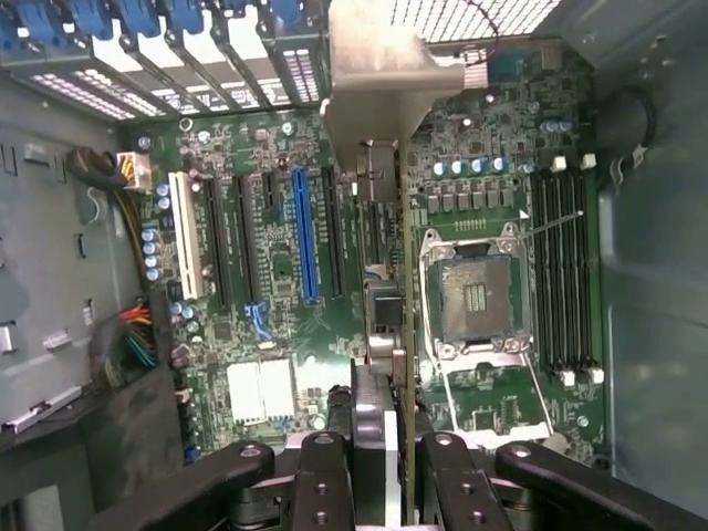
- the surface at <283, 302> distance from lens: 31.0 cm
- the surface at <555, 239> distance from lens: 30.3 cm
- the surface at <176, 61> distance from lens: 21.0 cm
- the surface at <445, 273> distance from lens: 30.6 cm
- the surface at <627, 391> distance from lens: 29.1 cm
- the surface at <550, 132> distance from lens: 29.7 cm
